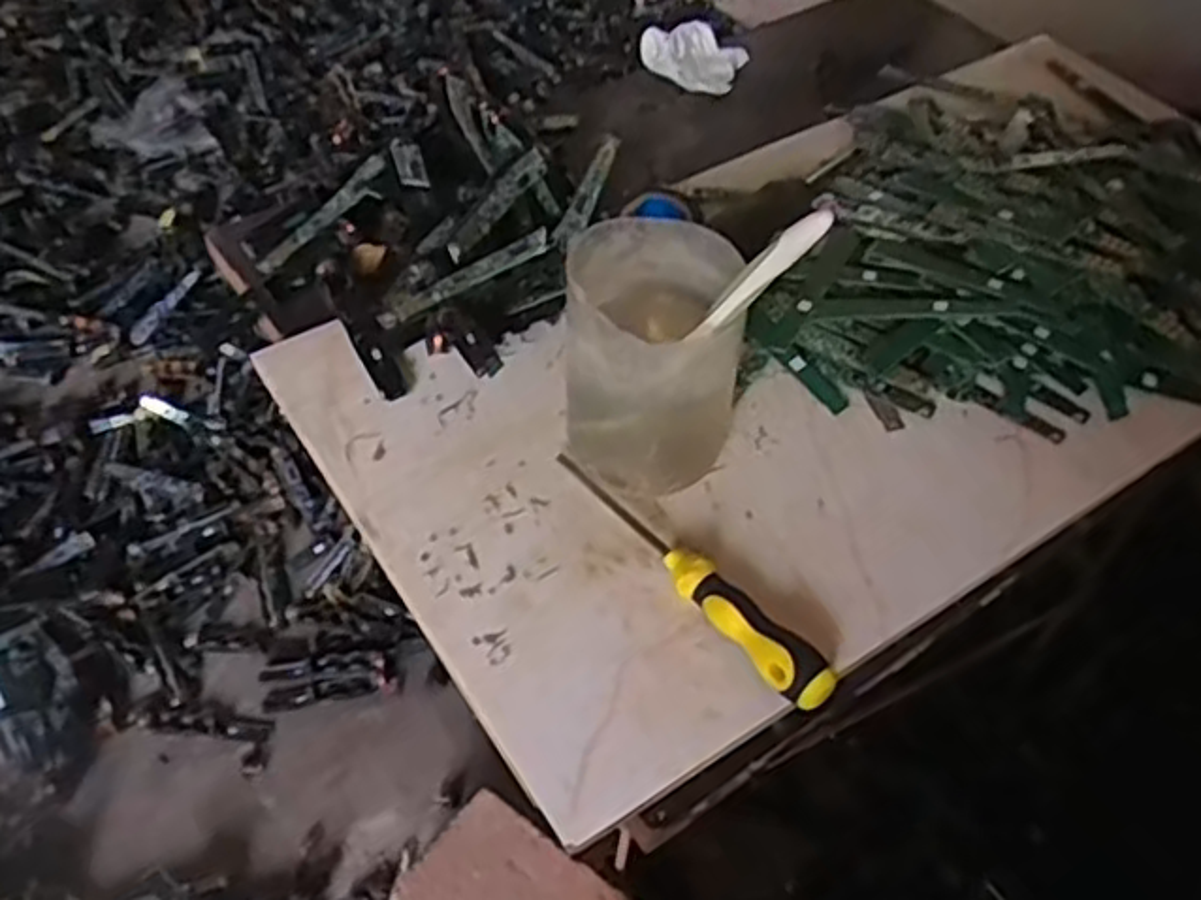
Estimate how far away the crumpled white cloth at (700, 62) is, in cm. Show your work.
Endpoints: (643, 30), (734, 79)
Actual span ≈ 7.1 cm
Apparent span = √((734 − 643)² + (79 − 30)²) = 103 px
Focal length ≈ 1060 px
Depth = focal length × actual span ÷ apparent span = 1060 × 7.1 ÷ 103 = 73.1 cm
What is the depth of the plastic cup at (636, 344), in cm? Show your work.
Endpoints: (650, 217), (650, 498)
Actual span ≈ 12.8 cm
Apparent span = 498 − 217 = 281 px
Depth = focal length × actual span ÷ apparent span = 1060 × 12.8 ÷ 281 = 48.3 cm
